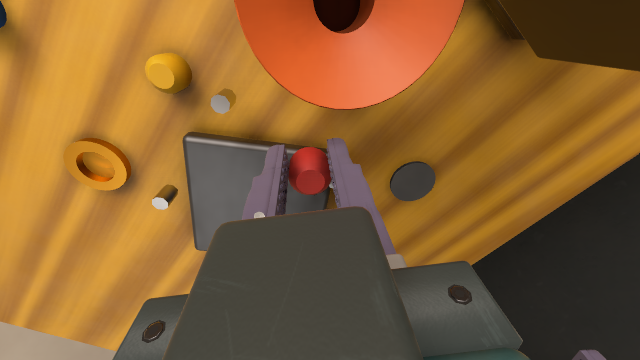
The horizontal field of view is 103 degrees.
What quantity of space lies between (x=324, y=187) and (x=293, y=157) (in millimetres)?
28

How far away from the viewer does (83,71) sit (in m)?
0.205

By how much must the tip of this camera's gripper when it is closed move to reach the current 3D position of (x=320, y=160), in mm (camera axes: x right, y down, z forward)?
(9, 5, -9)

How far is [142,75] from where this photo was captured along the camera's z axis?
20.9cm

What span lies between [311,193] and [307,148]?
30 mm

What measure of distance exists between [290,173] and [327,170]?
0.076 ft

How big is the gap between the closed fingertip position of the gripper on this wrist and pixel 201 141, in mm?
110

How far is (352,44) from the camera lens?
0.449ft

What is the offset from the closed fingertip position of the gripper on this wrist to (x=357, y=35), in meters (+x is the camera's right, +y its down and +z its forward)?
(0.028, -0.060, -0.031)

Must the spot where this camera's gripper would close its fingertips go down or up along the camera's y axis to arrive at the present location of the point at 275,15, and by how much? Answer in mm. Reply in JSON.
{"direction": "up", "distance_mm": 59}

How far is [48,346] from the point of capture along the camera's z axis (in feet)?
3.350

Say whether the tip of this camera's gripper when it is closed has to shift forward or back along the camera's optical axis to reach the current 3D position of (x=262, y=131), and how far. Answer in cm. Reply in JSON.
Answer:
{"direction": "forward", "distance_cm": 7.1}

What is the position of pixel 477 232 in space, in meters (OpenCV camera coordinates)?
(0.198, 0.066, 0.323)

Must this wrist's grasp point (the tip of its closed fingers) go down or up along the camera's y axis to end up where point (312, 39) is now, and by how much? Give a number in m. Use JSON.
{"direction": "up", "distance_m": 0.055}

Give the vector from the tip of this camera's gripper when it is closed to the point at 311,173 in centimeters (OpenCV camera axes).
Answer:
(0.3, 1.4, -1.1)

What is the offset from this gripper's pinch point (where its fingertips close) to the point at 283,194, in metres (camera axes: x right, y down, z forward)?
(-0.010, 0.025, -0.041)

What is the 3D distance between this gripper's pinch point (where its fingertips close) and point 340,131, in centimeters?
8.5

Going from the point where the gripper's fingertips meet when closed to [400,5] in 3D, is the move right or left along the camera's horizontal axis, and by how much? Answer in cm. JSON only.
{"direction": "right", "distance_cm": 4.8}

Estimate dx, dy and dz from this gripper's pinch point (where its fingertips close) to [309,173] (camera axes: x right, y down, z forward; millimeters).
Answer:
(2, 14, -12)

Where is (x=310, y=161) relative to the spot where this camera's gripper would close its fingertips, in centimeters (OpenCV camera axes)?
(0.2, 0.6, -1.1)
